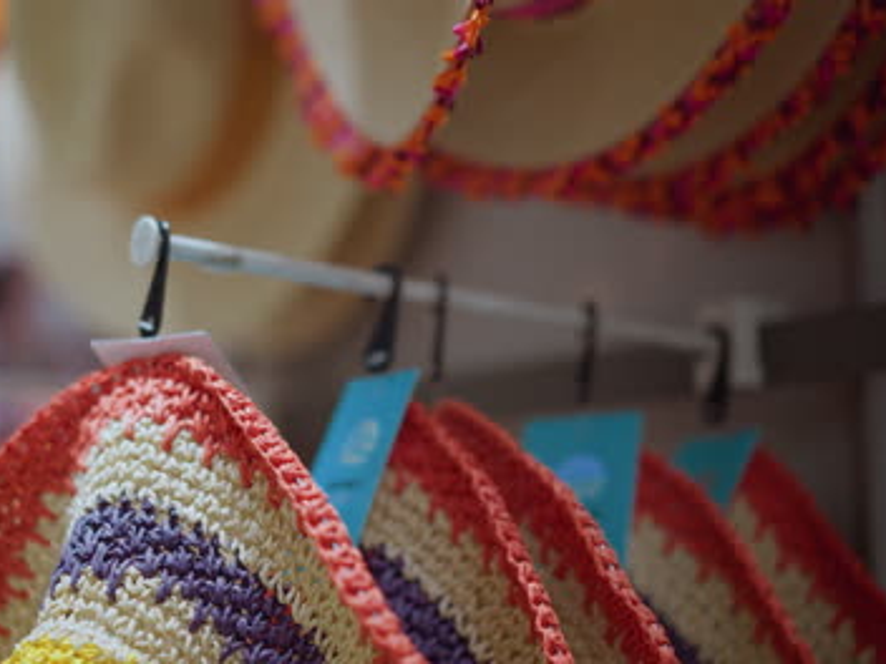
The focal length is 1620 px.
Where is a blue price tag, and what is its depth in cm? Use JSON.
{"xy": [361, 443], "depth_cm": 52.8}
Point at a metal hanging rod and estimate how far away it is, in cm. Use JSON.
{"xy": [411, 287], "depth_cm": 58.0}
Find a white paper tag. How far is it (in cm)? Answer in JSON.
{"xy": [169, 345], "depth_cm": 50.3}
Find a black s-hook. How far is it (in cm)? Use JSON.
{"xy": [157, 287], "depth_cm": 52.2}
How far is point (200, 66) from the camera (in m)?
0.741
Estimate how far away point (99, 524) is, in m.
0.482
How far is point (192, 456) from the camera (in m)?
0.478
